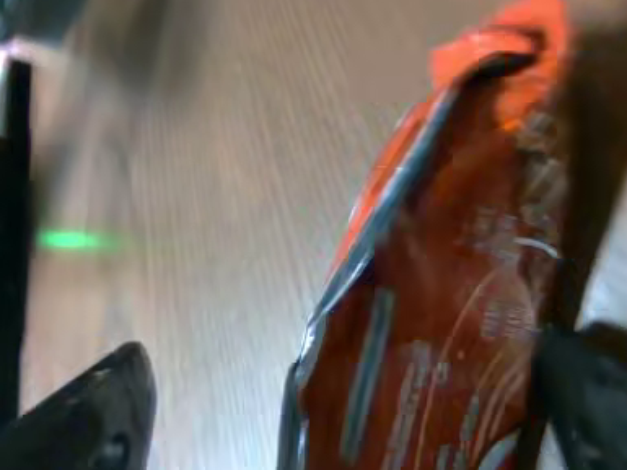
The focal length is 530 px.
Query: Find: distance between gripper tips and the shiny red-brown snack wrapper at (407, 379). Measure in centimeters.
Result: 2.0 centimeters
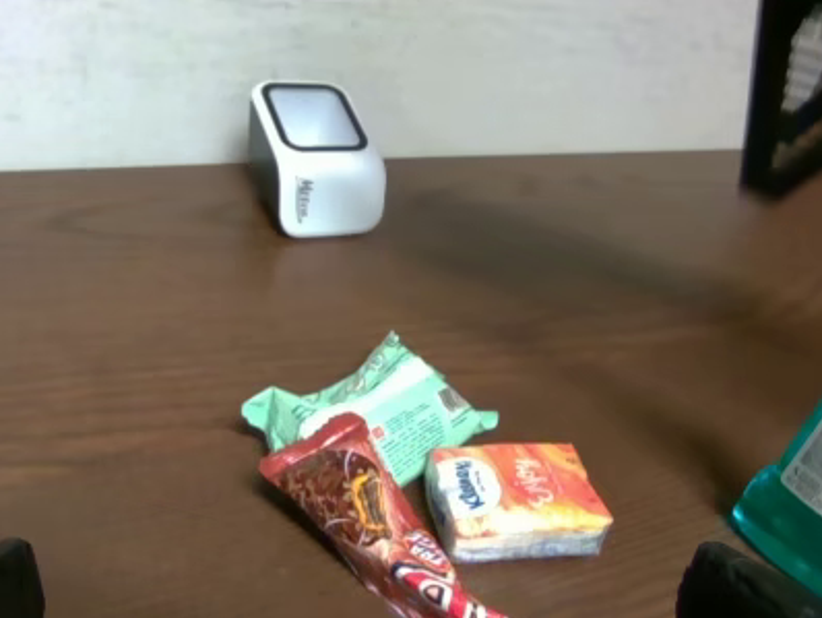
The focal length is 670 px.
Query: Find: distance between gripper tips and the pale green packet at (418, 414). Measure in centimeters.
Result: 23.9 centimeters
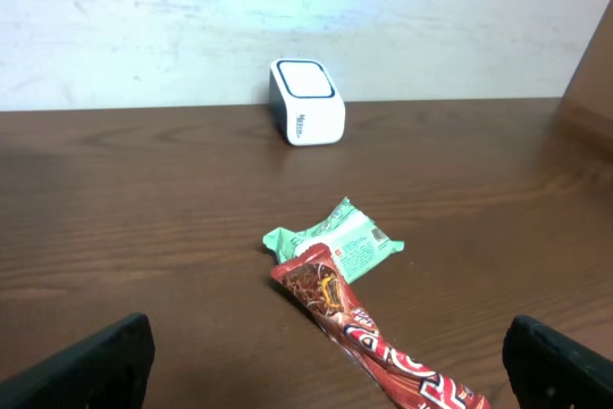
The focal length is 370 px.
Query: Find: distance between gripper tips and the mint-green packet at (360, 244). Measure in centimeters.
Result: 24.6 centimeters
